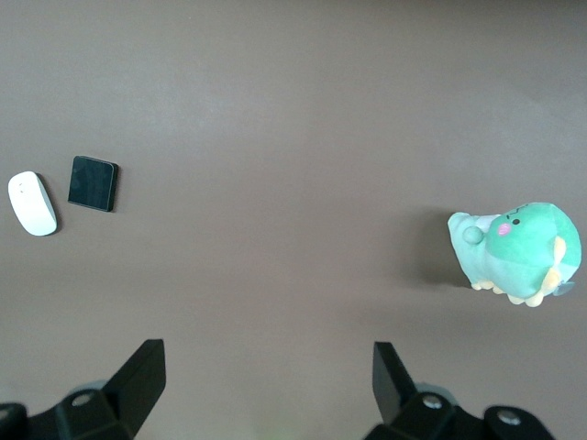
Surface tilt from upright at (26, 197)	85°
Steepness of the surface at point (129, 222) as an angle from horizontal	0°
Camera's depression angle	82°
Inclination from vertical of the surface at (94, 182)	89°
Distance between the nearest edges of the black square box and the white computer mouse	1.2 inches
